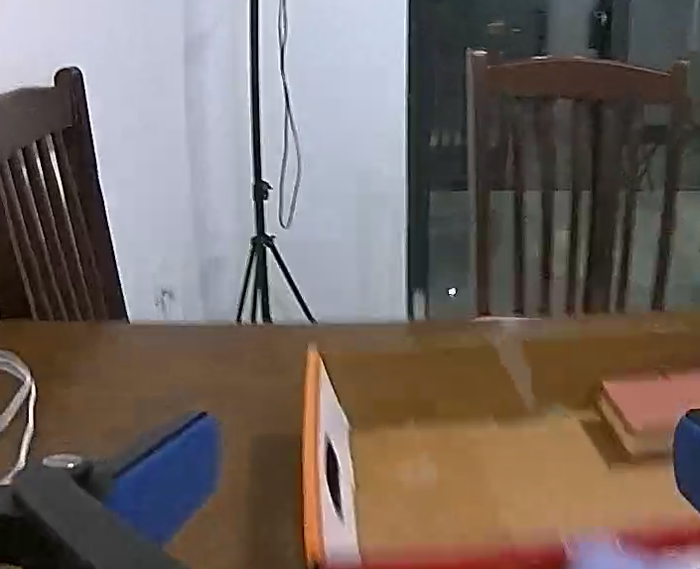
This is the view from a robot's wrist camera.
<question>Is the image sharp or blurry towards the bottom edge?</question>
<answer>Blurry</answer>
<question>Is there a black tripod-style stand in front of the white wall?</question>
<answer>Yes, there is.</answer>
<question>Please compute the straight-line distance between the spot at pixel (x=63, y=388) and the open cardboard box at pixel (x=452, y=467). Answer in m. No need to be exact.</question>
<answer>about 0.3 m</answer>
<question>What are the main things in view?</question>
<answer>A wooden table with an open box and a pinkish-red block-shaped item on it, a white cable, two wooden chairs, a black stand and blue-tipped gripper fingers.</answer>
